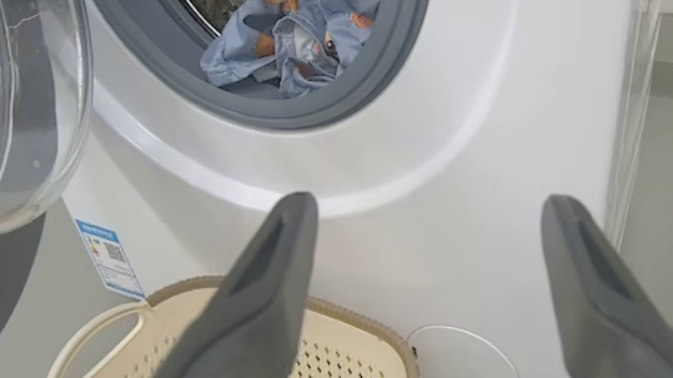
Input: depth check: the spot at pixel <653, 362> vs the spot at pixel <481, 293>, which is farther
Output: the spot at pixel <481, 293>
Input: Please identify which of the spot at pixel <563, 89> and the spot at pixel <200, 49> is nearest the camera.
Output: the spot at pixel <563, 89>
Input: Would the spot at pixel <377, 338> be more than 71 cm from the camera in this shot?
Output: no
